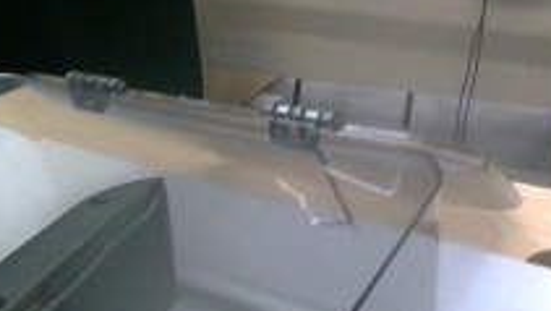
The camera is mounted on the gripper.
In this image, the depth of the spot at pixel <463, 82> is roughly 139 centimetres.
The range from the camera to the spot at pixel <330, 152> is 21 centimetres.
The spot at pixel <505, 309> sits 24 centimetres from the camera.
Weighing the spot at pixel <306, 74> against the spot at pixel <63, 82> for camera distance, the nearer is the spot at pixel <63, 82>.
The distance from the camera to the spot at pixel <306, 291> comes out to 26 centimetres.
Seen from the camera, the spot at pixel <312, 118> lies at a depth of 21 centimetres.
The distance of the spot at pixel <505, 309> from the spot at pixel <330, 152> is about 11 centimetres.
